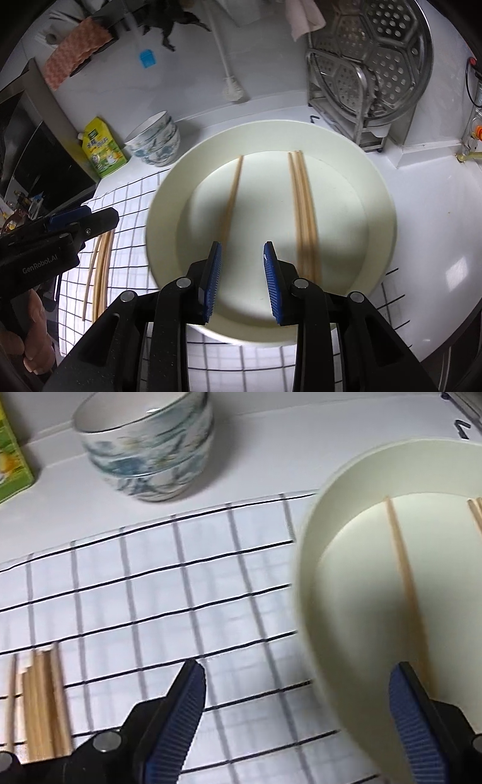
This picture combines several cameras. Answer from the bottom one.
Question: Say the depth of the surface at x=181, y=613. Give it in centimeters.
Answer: 29.8cm

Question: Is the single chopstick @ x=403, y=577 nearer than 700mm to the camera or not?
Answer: yes

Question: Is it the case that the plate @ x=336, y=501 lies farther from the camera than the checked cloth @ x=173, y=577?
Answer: no

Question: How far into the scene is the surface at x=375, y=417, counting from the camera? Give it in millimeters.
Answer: 415mm

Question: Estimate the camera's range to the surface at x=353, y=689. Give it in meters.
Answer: 0.236m

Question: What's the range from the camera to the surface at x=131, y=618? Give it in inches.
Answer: 11.7in

